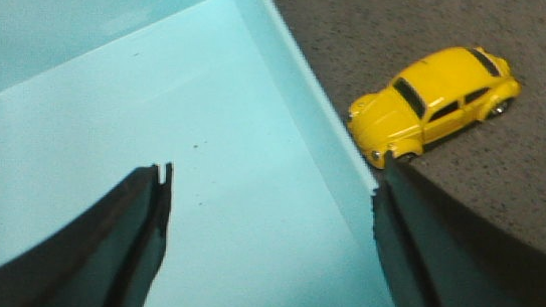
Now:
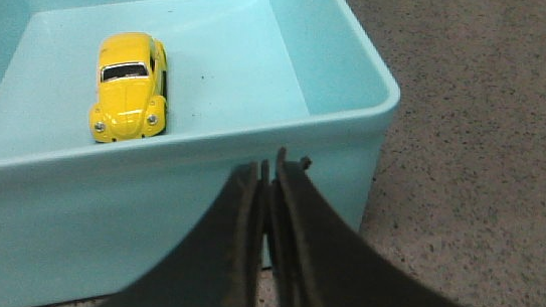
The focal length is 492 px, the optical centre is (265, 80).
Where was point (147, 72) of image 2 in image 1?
hidden
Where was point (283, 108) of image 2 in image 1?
[291, 169]
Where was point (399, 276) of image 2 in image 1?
on the gripper
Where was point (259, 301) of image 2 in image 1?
out of view
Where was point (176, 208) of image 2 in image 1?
out of view
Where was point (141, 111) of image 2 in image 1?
hidden
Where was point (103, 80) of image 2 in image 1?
hidden
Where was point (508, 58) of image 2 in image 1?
[516, 34]
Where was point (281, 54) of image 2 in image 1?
[270, 90]
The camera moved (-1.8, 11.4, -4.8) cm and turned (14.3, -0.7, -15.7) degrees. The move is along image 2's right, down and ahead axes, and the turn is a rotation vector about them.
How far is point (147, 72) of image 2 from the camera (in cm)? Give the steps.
Match in image 1: hidden, so can't triangulate
Depth ≈ 31.9 cm
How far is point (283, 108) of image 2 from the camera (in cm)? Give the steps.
Match in image 1: (291, 169)
Lens distortion: small
Without the rotation = (291, 169) rotated by (-14.3, 0.7, 15.7) degrees = (254, 308)
Parallax in y = 308 − 108 = 200 px
Pixels from centre = 308 − 80 = 228 px
Depth = (focal length × move down − pixels from centre × move ahead) / parallax = (492 × 11.4 − 228 × (-4.8)) / 200 = (5608.8 − (-1094.4)) / 200 = 6703.2 / 200 = 33.5 cm
